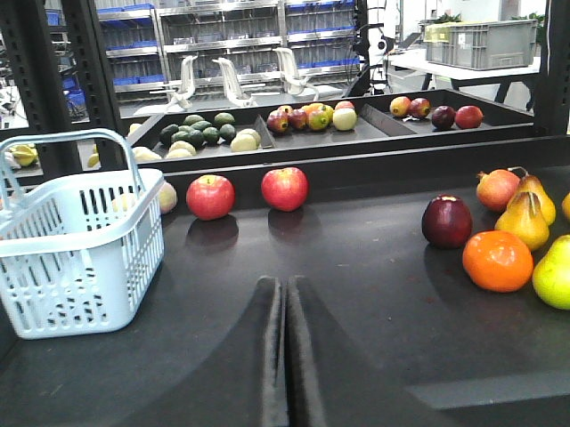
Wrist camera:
Estimate how far from the lens the spot at pixel x=115, y=398 is. (Unit: m) No need to be exact. Answer in JSON.
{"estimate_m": 0.47}
Work out how far the spot at pixel x=337, y=332 is from the camera's viewpoint. (Unit: m) No need to be exact. Answer in JSON.
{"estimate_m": 0.09}
What's nearer the camera in this picture, the spot at pixel x=165, y=147 or the spot at pixel x=441, y=186? Answer in JSON.
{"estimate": "spot at pixel x=441, y=186"}
Estimate, in the real 3D scene, the distance from the spot at pixel x=165, y=147 to the spot at pixel x=441, y=186. (Unit: m) No need to be exact. Answer in JSON.
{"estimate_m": 0.95}
What's the straight distance from the spot at pixel x=337, y=332 over to the spot at pixel x=255, y=357 (m)? No need to be exact. Answer in JSON.
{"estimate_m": 0.02}
